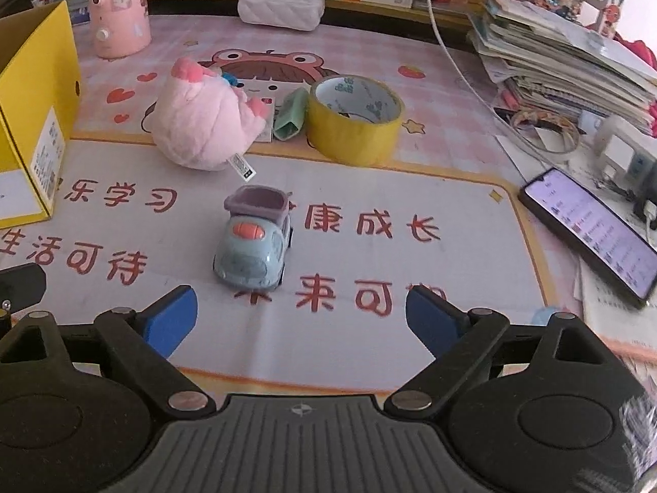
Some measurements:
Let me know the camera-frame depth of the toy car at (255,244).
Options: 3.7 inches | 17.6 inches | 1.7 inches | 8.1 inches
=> 8.1 inches
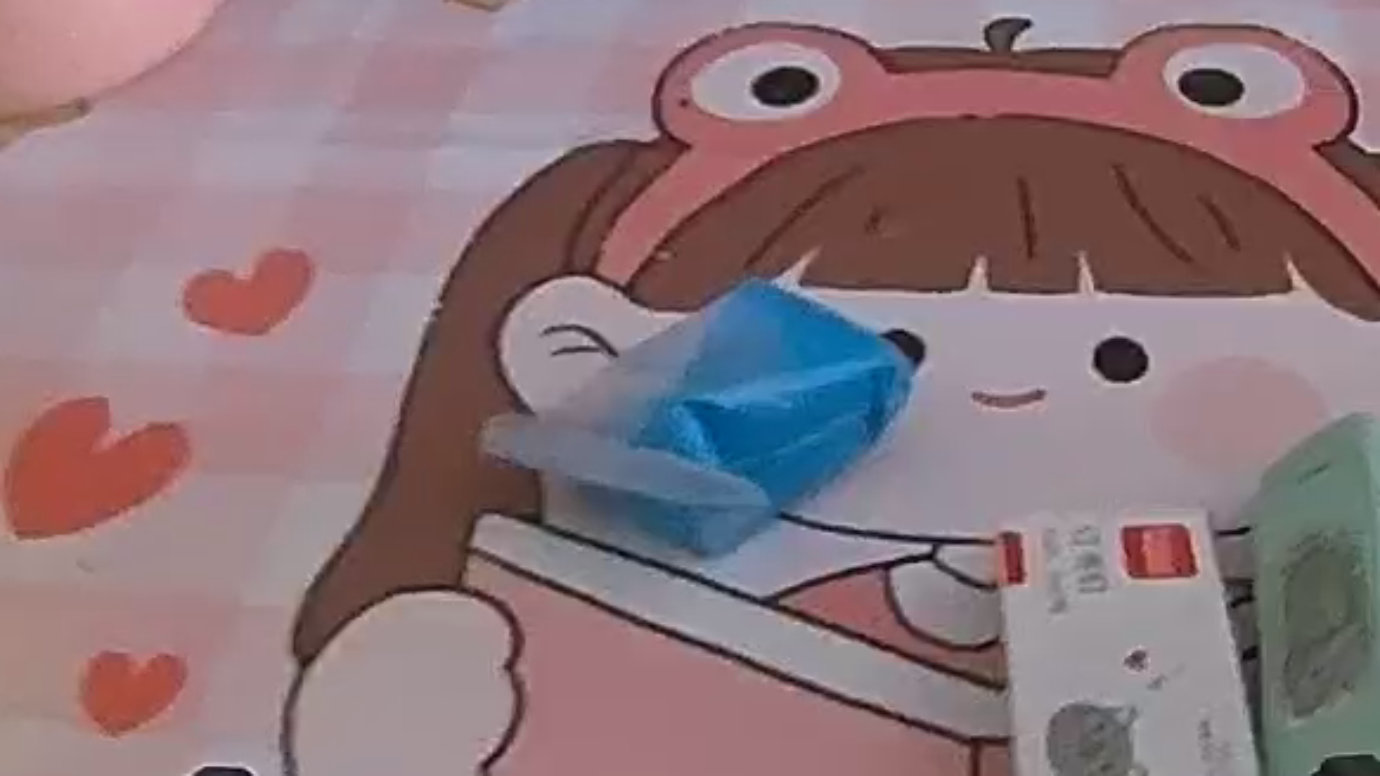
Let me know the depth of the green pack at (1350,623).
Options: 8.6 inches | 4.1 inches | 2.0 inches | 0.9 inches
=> 8.6 inches
